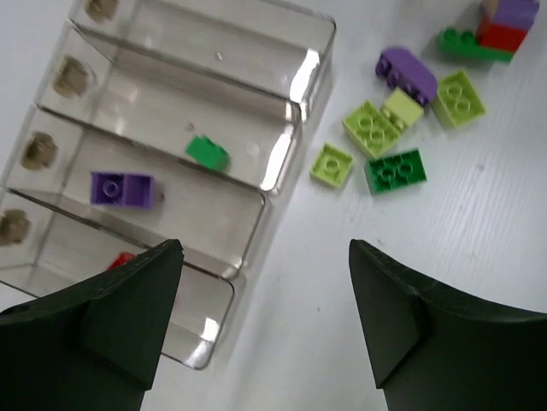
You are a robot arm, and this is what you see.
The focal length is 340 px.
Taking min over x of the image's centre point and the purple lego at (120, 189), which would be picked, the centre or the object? the object
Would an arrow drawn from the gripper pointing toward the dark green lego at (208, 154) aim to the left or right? left
